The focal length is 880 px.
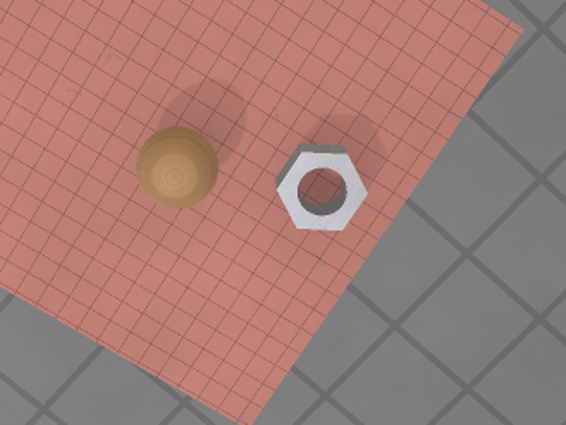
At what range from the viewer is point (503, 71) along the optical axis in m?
0.436

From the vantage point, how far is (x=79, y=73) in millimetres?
427

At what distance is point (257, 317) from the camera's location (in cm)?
46.8

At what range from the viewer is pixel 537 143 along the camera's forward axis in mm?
447

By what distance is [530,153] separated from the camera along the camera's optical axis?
0.449 metres

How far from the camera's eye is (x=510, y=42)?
431mm

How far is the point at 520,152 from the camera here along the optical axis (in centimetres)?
44.8

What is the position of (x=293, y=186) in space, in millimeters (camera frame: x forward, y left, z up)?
(427, -5, 13)

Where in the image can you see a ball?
(178,167)

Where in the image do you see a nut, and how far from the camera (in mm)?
(327,210), 438 mm

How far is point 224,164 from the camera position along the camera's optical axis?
443 millimetres
